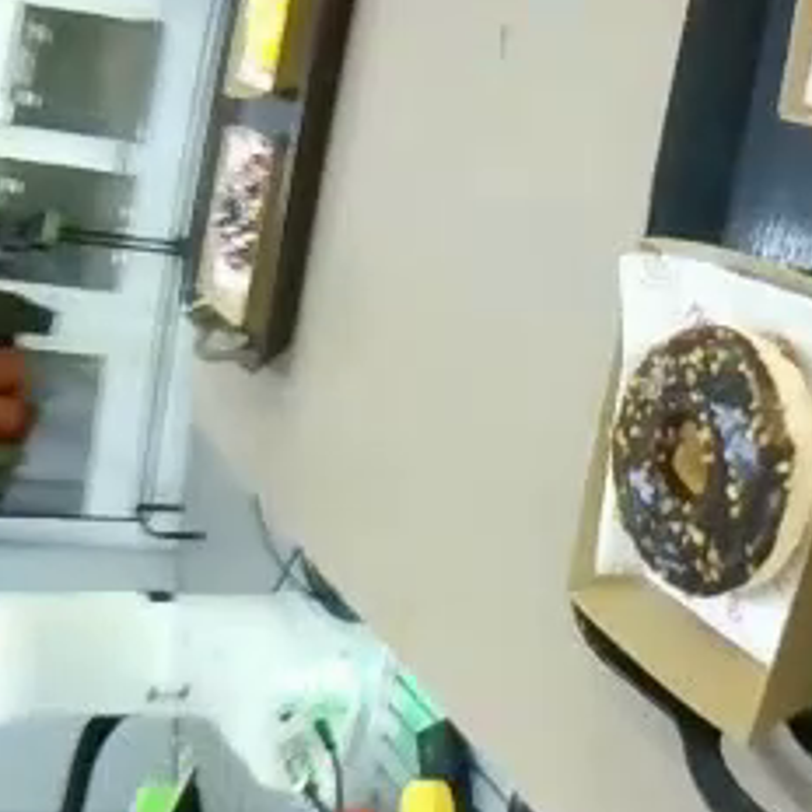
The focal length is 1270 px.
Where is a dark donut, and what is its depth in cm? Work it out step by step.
Location: (705, 407)
Edges: (692, 593), (714, 328)
Apparent size = sqrt((714 - 692)^2 + (593 - 328)^2) = 266 px
Real size ≈ 9.1 cm
Distance from the camera = focal length * real size / apparent size = 1270 * 9.1 / 266 = 43.4 cm
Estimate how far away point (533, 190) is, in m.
0.62
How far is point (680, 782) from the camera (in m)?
0.49
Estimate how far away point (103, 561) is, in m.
4.42
